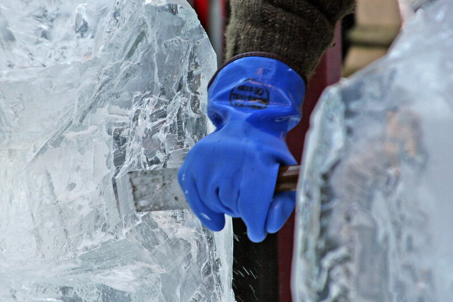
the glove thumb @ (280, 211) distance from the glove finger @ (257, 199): 1.2 inches
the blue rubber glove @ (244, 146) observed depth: 29.8 inches
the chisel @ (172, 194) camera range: 32.4 inches
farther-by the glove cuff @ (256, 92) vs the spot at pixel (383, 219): 11.4 inches
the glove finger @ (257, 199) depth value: 28.8 inches
